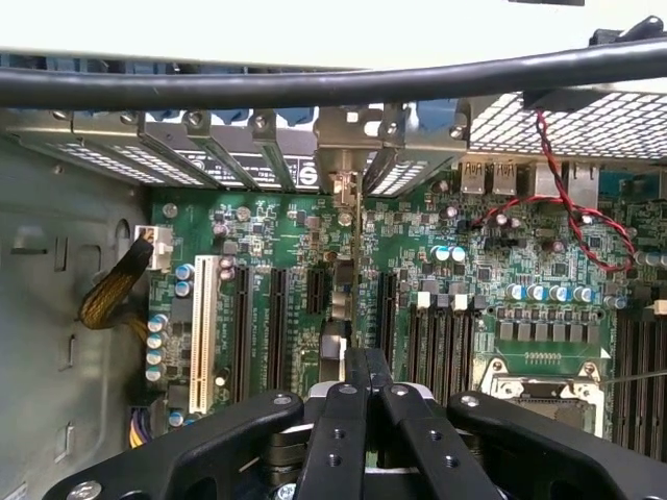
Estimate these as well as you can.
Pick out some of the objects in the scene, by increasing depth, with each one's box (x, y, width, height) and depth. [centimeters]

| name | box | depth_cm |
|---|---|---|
| black yellow cable bundle | [78, 230, 76, 111] | 17.2 |
| black yellow cable bundle | [129, 409, 23, 40] | 20.9 |
| white PCI slot | [189, 255, 30, 159] | 23.1 |
| blue silver capacitor | [146, 349, 19, 17] | 23.3 |
| blue silver capacitor | [145, 364, 21, 18] | 23.4 |
| blue silver capacitor | [147, 314, 22, 18] | 23.4 |
| blue silver capacitor | [146, 331, 21, 18] | 23.5 |
| blue silver capacitor | [168, 410, 16, 17] | 23.5 |
| blue silver capacitor | [174, 281, 19, 17] | 23.6 |
| blue silver capacitor | [174, 264, 21, 17] | 23.7 |
| black memory slot | [232, 266, 21, 136] | 23.7 |
| black memory slot | [267, 268, 22, 122] | 23.8 |
| black memory slot | [306, 268, 20, 46] | 23.9 |
| black memory slot | [375, 273, 22, 96] | 23.9 |
| blue silver capacitor | [449, 246, 17, 18] | 23.9 |
| black memory slot | [424, 307, 17, 85] | 24.2 |
| black memory slot | [407, 304, 16, 78] | 24.3 |
| green circuit board | [150, 189, 479, 207] | 24.8 |
| black memory slot | [612, 311, 55, 150] | 25.0 |

